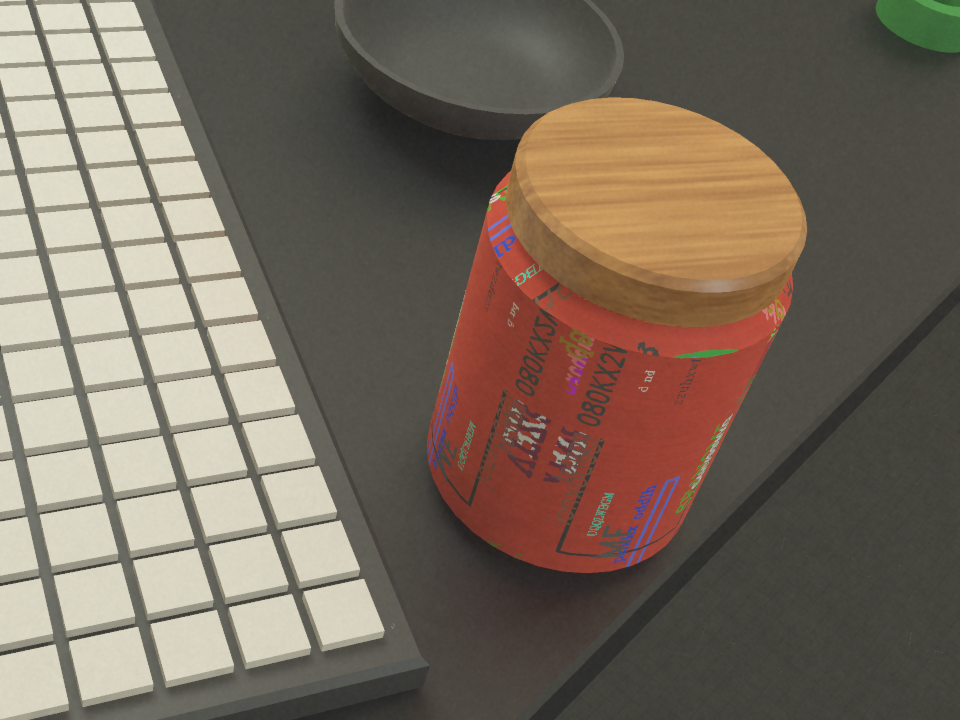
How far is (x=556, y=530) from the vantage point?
1.197 ft

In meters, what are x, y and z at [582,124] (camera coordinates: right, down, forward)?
(0.026, -0.059, 0.342)

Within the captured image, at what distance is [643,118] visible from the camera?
35.0 cm

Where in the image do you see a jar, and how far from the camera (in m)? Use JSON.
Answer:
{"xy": [610, 330], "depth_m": 0.317}

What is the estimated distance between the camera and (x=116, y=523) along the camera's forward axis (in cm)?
34.8

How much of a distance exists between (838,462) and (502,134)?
1375 mm

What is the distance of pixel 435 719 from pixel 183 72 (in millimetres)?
261

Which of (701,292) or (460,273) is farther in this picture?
(460,273)

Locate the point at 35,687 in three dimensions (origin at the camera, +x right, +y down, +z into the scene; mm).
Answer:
(-100, 74, 309)

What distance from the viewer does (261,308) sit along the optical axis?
413mm

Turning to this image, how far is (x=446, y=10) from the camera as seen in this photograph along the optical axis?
56.1 centimetres

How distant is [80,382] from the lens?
378 millimetres

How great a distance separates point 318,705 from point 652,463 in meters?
0.102

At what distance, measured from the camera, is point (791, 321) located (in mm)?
482

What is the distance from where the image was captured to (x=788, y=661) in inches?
60.38

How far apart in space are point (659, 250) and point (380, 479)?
12.2 centimetres

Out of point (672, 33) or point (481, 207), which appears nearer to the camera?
point (481, 207)
